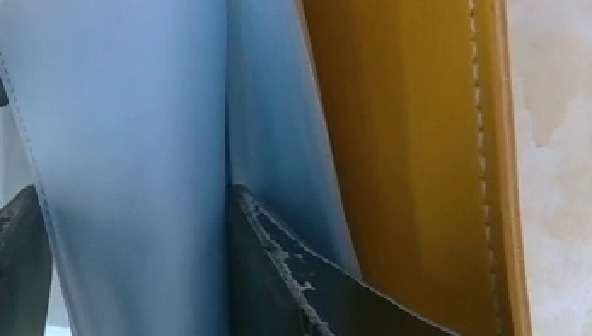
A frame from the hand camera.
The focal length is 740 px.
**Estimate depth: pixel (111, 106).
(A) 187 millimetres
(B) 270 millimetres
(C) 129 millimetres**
C

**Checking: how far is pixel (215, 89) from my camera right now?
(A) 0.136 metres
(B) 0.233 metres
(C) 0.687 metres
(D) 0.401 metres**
A

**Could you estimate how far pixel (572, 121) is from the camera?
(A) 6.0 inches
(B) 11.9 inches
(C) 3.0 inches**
A

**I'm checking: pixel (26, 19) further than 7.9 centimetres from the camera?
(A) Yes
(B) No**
A

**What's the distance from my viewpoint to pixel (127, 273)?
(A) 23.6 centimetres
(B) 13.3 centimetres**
B

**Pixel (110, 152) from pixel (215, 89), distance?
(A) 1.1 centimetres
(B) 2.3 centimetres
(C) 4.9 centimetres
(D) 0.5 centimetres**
B

